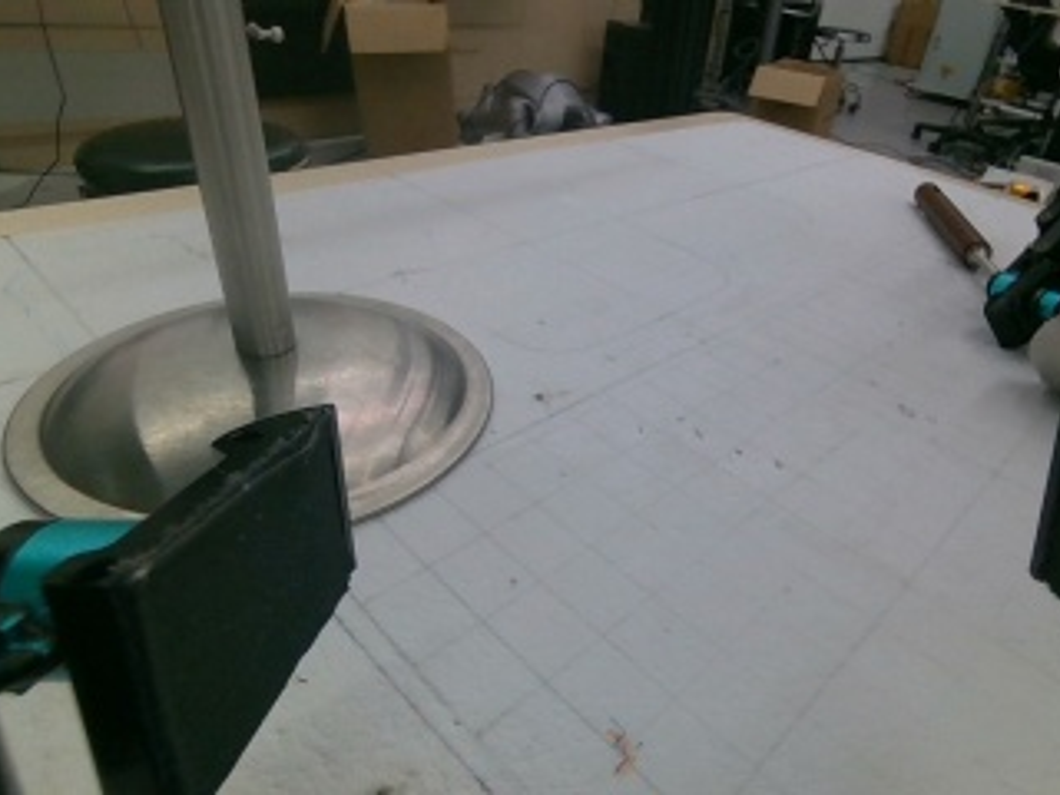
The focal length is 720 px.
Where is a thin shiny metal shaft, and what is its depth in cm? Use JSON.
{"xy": [207, 41], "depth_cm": 18.5}
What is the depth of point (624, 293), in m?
0.357
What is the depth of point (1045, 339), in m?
0.301
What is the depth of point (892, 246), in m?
0.471
